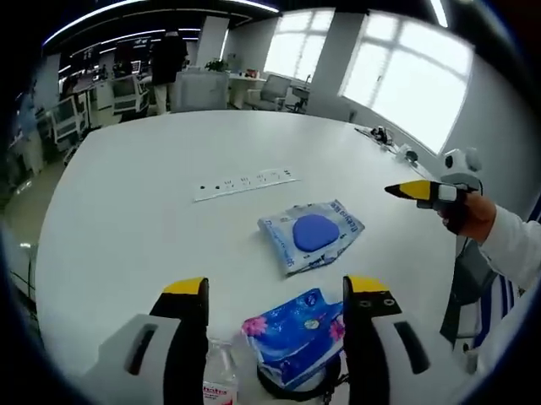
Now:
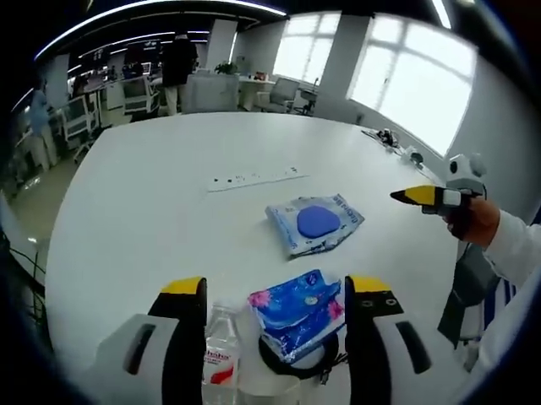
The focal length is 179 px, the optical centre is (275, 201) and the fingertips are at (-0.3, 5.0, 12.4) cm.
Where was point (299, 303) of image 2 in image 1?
[299, 327]
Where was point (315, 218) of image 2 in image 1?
[313, 228]
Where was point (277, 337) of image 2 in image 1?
[277, 366]
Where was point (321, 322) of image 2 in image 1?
[323, 347]
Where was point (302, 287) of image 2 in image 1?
[301, 308]
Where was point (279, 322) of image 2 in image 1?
[278, 351]
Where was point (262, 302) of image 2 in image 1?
[258, 329]
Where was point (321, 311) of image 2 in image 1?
[323, 335]
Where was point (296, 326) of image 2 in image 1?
[296, 355]
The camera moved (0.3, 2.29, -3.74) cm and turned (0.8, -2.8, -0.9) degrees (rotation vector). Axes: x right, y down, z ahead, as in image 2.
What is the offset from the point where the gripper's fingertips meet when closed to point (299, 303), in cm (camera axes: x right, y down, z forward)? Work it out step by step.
Same point in image 1: (299, 327)
Lens distortion: too large to triangulate
Depth ≈ 22.2 cm
Right of the camera ≈ 3.4 cm
Down from the camera ≈ 14.5 cm
From the fingertips = (right, down, depth) - fingertips = (3.4, 14.5, 22.2) - (-0.3, 5.0, 12.4) = (3.7, 9.5, 9.8) cm
Is that point where the fingertips would close? no
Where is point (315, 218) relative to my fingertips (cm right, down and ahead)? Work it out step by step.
Same point in image 1: (313, 228)
Lens distortion: small
Without the rotation = (313, 228) rotated by (-0.8, 2.8, 0.9) degrees = (322, 232)
Shift in y = 232 - 218 = 14 px
Pixels from centre = 232 - 201 = 31 px
Depth = (focal length × move down - pixels from centre × move ahead) / shift = (179 × 2.29 - 31 × (-3.74)) / 14 = (409.91 - (-115.94)) / 14 = 525.85 / 14 = 37.6 cm
Right of the camera ≈ 8.6 cm
Down from the camera ≈ 3.8 cm
From the fingertips = (right, down, depth) - fingertips = (8.6, 3.8, 37.6) - (-0.3, 5.0, 12.4) = (8.9, -1.2, 25.2) cm
Is that point where the fingertips would close? no
